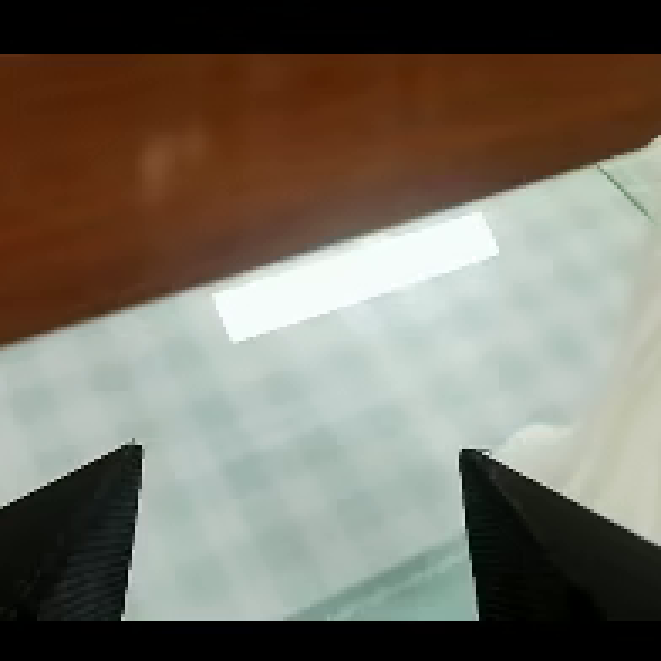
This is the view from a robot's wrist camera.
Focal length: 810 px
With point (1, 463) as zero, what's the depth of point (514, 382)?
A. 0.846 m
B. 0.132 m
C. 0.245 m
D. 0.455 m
B
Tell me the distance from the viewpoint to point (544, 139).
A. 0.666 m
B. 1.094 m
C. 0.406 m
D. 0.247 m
B
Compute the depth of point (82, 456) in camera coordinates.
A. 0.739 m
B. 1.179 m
A
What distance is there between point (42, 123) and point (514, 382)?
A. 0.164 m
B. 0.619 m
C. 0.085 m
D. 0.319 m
B
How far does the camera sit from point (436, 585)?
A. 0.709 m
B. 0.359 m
A
